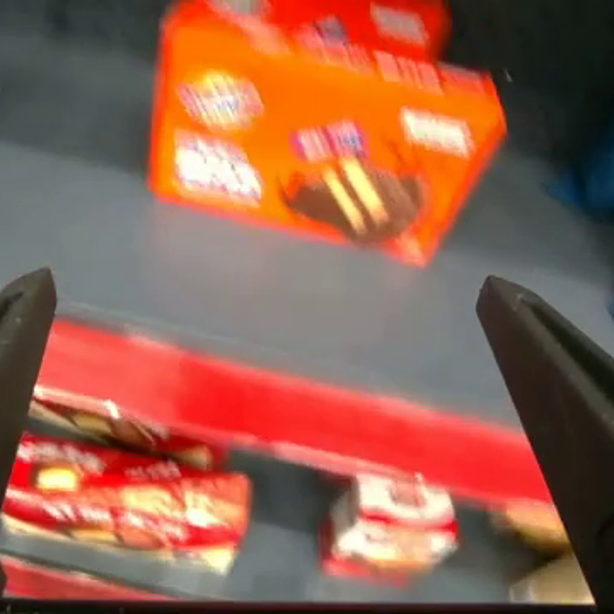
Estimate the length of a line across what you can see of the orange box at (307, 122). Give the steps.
True size ≈ 18.4 cm
Endpoints: (156, 110), (501, 138)
Size in pixels = √((501 - 156)² + (138 - 110)²) = 346 px
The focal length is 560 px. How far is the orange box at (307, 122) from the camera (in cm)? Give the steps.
Depth = focal length · true size / size in pixels = 560 · 18.4 / 346 = 29.8 cm
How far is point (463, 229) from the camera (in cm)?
38.6
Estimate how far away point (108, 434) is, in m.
0.565
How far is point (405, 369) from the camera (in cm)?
28.9
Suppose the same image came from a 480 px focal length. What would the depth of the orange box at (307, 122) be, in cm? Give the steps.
Depth = focal length · true size / size in pixels = 480 · 18.4 / 346 = 25.5 cm
